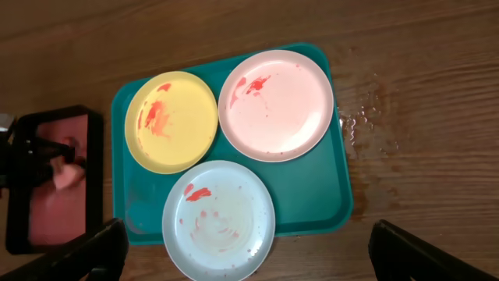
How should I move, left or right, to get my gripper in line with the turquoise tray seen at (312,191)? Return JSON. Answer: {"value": "right"}
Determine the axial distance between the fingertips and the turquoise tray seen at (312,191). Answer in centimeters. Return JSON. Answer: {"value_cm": 25.1}
